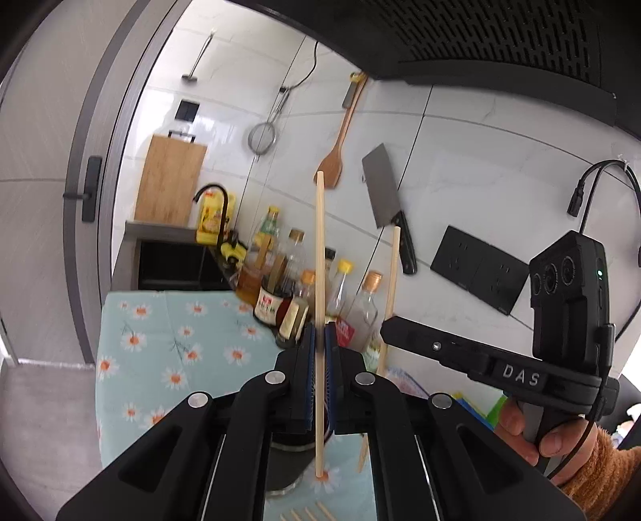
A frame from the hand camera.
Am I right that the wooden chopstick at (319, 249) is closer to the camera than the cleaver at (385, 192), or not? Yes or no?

yes

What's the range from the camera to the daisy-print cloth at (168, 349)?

41.9cm

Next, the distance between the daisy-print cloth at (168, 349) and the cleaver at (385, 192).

56.1cm

